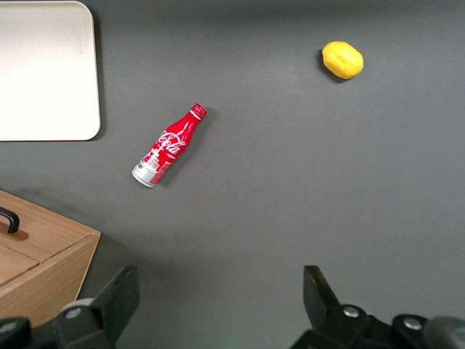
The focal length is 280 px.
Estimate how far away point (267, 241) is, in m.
0.598
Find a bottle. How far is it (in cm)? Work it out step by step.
Position in the image: (173, 141)
Edge pixels: (140, 182), (201, 106)
Apparent size = √((201 - 140)² + (182 - 106)²) = 97 px
Real size ≈ 18.7 cm
Depth = focal length · real size / apparent size = 280 · 18.7 / 97 = 54.0 cm
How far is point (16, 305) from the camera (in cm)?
37.9
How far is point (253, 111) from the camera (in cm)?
57.0
